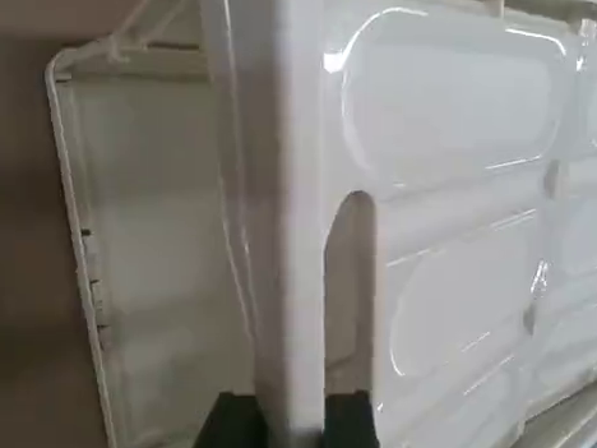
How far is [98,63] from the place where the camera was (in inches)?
11.47

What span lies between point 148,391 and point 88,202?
14.5 cm

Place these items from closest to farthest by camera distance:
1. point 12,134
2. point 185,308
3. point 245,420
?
1. point 245,420
2. point 12,134
3. point 185,308

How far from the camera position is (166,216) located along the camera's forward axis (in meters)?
0.35

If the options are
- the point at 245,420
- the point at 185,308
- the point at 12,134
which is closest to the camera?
the point at 245,420

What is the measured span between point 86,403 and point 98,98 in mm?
202

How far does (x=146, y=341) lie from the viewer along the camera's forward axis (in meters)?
0.35

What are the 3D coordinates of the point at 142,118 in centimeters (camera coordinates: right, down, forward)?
(-9.9, -6.7, 32.6)

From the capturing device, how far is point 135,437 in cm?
36.0

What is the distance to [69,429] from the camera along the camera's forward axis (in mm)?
332

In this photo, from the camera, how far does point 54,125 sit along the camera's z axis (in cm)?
29.7

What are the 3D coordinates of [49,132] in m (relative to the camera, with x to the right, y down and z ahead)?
(-0.144, -0.053, 0.298)

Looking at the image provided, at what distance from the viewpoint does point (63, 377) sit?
324 mm

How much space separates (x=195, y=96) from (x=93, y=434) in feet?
0.81

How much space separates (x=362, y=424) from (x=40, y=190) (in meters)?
0.26

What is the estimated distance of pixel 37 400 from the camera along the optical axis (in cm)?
31.7

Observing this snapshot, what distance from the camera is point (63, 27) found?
0.963ft

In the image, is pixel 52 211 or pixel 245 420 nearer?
pixel 245 420

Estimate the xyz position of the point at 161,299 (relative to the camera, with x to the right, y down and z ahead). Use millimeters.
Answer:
(-97, 54, 354)

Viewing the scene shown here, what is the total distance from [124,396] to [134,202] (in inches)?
5.46

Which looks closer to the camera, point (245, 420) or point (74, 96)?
point (245, 420)

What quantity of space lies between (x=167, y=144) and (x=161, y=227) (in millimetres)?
56
